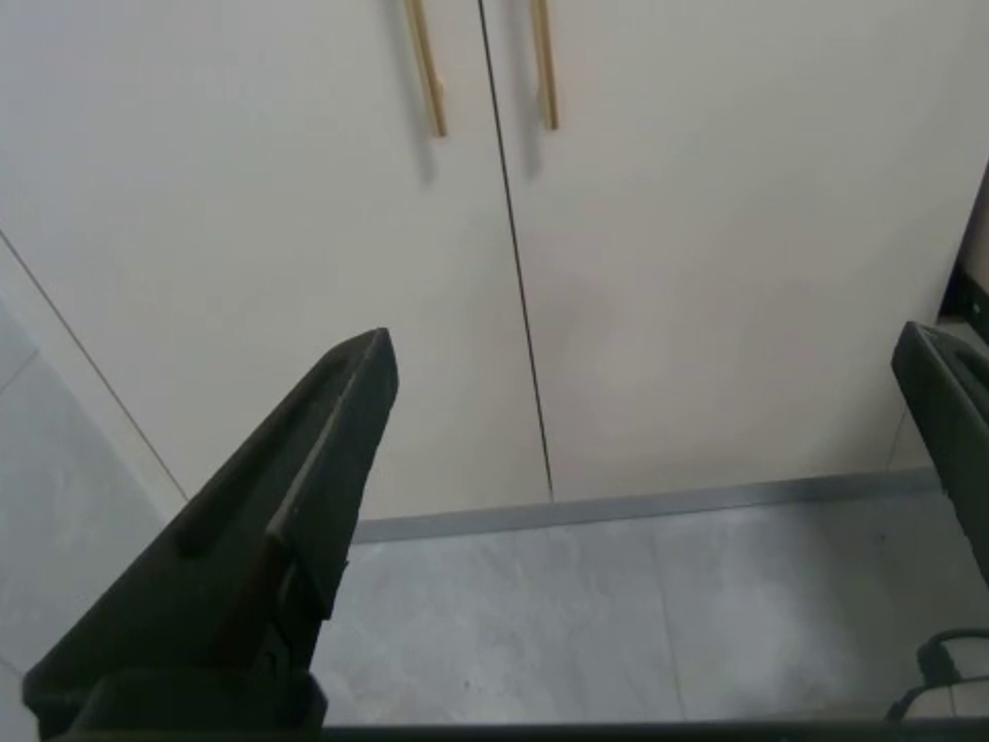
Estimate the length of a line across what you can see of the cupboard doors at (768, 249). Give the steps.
Real size ≈ 40.0 cm
Edges: (518, 249), (957, 249)
Size in the image = 957 − 518 = 439 px
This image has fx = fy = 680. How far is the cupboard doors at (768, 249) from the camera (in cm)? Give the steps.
Depth = focal length × real size ÷ size in the image = 680 × 40.0 ÷ 439 = 62.0 cm
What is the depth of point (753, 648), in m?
0.754
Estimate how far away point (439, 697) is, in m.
0.732
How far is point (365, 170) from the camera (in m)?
0.520
